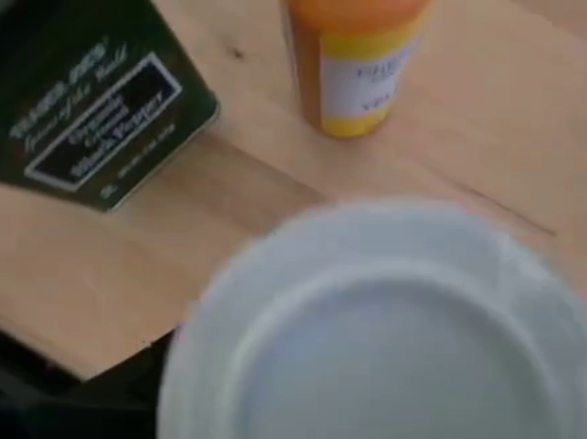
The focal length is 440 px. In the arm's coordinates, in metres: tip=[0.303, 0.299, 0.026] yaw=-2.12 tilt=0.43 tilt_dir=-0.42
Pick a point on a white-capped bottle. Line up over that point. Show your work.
White-capped bottle: at (390, 349)
Where the gripper would land: (356, 312)
Offset right in the picture ≈ 0.003 m
Offset up in the picture ≈ -0.002 m
Picture right, in the arm's axes = (cos(yaw), sin(yaw)) = (cos(-2.12), sin(-2.12)) = (-0.522, -0.853)
Picture up, in the arm's axes = (-sin(yaw), cos(yaw)) = (0.853, -0.522)
Move = offset right * picture right + offset up * picture up = 0.003 * (-0.522, -0.853) + (-0.002) * (0.853, -0.522) = (-0.003, -0.002) m
Target = tip + move = (0.303, 0.299) + (-0.003, -0.002) = (0.300, 0.297) m
Length of the move = sqrt((-0.003)^2 + (-0.002)^2) = 0.004 m
Lined up before moving (within 0.02 m)? 0.004 < 0.02, so yes
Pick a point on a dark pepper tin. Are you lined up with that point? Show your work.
Dark pepper tin: at (47, 93)
Where the gripper would land: (356, 312)
Offset right in the picture ≈ -0.065 m
Offset up in the picture ≈ 0.047 m
Picture right, in the arm's axes = (cos(yaw), sin(yaw)) = (cos(-2.12), sin(-2.12)) = (-0.522, -0.853)
Picture up, in the arm's axes = (-sin(yaw), cos(yaw)) = (0.853, -0.522)
Move = offset right * picture right + offset up * picture up = -0.065 * (-0.522, -0.853) + 0.047 * (0.853, -0.522) = (0.074, 0.031) m
Target = tip + move = (0.303, 0.299) + (0.074, 0.031) = (0.377, 0.330) m
Length of the move = sqrt(0.074^2 + 0.031^2) = 0.080 m
Lined up (within 0.02 m)? 0.080 >= 0.02, so no
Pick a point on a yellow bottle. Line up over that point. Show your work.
Yellow bottle: at (355, 60)
Where the gripper would land: (356, 312)
Offset right in the picture ≈ -0.001 m
Offset up in the picture ≈ 0.057 m
Picture right, in the arm's axes = (cos(yaw), sin(yaw)) = (cos(-2.12), sin(-2.12)) = (-0.522, -0.853)
Picture up, in the arm's axes = (-sin(yaw), cos(yaw)) = (0.853, -0.522)
Move = offset right * picture right + offset up * picture up = -0.001 * (-0.522, -0.853) + 0.057 * (0.853, -0.522) = (0.049, -0.029) m
Target = tip + move = (0.303, 0.299) + (0.049, -0.029) = (0.352, 0.270) m
Length of the move = sqrt(0.049^2 + (-0.029)^2) = 0.057 m
Lined up before moving (within 0.02 m)? 0.057 >= 0.02, so no
